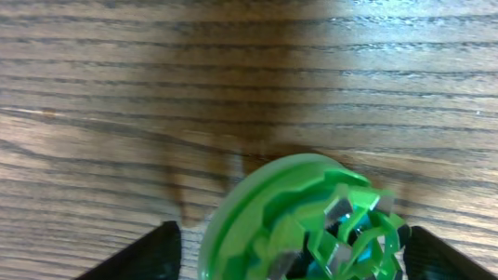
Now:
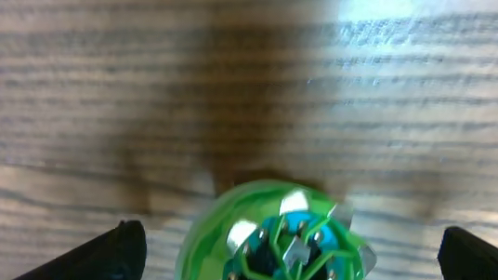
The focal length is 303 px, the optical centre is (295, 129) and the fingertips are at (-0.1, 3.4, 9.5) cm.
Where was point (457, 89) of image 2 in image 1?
out of view
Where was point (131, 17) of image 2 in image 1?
out of view
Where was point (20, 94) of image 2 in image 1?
[12, 31]
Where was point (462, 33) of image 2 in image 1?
out of view
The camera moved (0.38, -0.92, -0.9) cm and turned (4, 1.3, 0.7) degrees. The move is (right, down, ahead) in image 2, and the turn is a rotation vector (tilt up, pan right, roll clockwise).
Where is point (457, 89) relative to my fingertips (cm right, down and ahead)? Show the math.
In image 1: out of view, so can't triangulate
Estimated depth ≈ 9.3 cm
Right of the camera = (x - centre x) × depth / focal length = (457 - 295) × 9.3 / 303 = 5.0 cm
Down from the camera = (y - centre y) × depth / focal length = (89 - 129) × 9.3 / 303 = -1.2 cm
From the fingertips = (right, down, depth) - fingertips = (5.0, -1.2, 9.3) - (-0.1, 3.4, 9.5) = (5.1, -4.6, -0.2) cm
If I closed now, would that point be between the fingertips? no
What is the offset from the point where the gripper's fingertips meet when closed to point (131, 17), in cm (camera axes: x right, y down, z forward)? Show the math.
In image 1: out of view, so can't triangulate
Estimated depth ≈ 8.5 cm
Right of the camera = (x - centre x) × depth / focal length = (131 - 295) × 8.5 / 303 = -4.6 cm
Down from the camera = (y - centre y) × depth / focal length = (17 - 129) × 8.5 / 303 = -3.1 cm
From the fingertips = (right, down, depth) - fingertips = (-4.6, -3.1, 8.5) - (-0.1, 3.4, 9.5) = (-4.5, -6.5, -1.0) cm
If I closed now, would that point be between the fingertips? no
